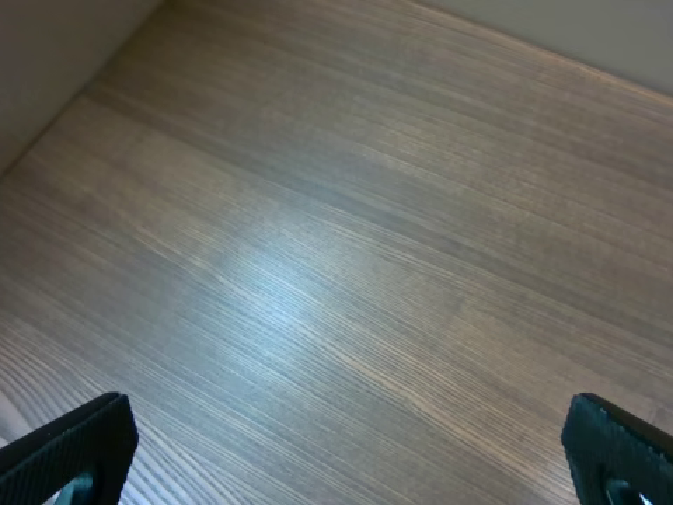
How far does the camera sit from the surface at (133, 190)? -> 46 cm
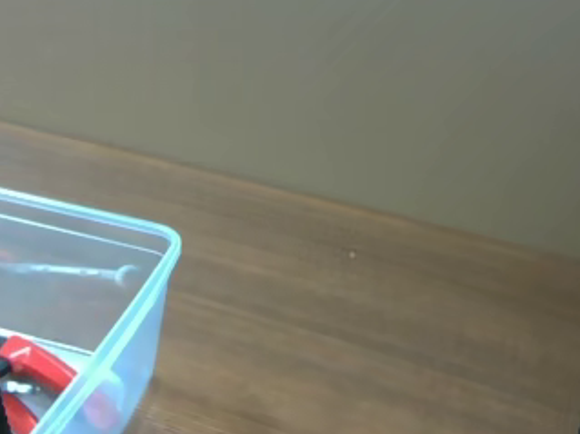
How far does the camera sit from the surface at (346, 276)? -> 51 cm
